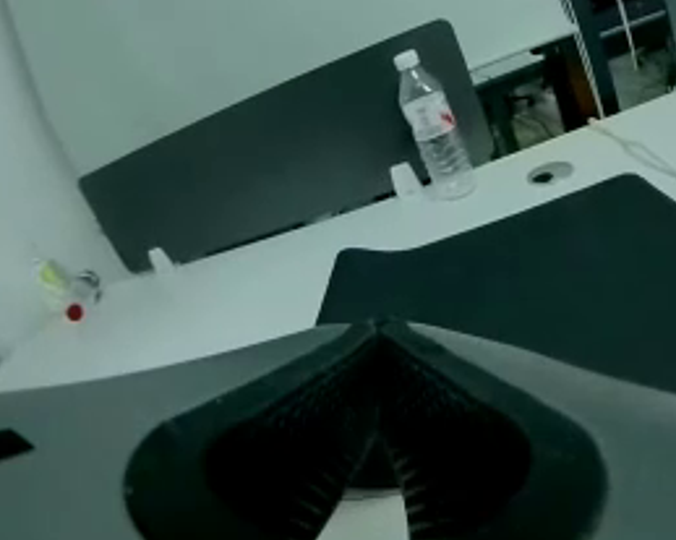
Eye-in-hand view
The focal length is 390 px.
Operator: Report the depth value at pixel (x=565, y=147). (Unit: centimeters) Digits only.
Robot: 52.5
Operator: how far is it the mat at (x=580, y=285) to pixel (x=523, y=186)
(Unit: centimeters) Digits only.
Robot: 22.5
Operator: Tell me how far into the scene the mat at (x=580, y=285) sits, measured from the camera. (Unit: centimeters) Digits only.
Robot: 32.0
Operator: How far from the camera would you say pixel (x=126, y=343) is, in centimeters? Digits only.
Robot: 62.5
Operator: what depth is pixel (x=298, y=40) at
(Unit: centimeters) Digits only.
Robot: 69.3
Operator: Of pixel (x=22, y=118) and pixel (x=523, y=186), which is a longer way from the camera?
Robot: pixel (x=22, y=118)
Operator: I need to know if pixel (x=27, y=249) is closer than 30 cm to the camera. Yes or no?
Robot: No.
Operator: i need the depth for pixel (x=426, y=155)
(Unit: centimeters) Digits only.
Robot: 53.6
